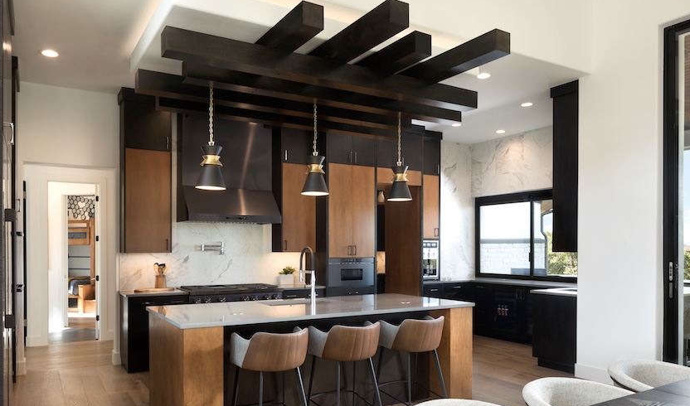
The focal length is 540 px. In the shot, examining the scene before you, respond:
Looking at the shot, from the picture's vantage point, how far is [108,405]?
175 inches

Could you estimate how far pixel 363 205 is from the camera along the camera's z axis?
690cm

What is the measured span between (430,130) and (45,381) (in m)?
5.71

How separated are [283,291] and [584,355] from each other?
128 inches

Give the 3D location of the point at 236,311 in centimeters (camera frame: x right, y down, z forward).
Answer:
(-80, 80, 393)

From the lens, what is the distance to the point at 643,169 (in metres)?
4.88

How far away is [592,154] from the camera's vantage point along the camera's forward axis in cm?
533

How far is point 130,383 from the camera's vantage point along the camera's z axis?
5.14 meters

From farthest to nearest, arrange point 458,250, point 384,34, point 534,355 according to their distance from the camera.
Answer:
point 458,250
point 534,355
point 384,34

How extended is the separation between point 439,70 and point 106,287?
14.8 feet

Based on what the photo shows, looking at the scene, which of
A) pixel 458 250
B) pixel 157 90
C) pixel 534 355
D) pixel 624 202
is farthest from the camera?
pixel 458 250

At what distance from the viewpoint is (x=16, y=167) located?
548 cm

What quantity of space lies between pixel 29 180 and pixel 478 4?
16.6 ft

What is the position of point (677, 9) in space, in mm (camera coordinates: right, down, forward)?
(2874, -1671, 4669)

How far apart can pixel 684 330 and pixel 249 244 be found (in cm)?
463

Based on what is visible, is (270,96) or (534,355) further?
(534,355)

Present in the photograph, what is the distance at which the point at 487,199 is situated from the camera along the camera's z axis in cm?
863

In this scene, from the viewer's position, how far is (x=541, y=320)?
598 centimetres

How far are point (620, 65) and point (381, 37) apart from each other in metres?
2.87

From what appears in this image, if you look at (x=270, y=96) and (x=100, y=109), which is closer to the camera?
(x=270, y=96)

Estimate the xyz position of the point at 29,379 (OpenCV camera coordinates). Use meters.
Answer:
(-3.14, 1.76, 5.29)

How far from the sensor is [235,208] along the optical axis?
6092 millimetres

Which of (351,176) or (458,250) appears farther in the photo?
(458,250)
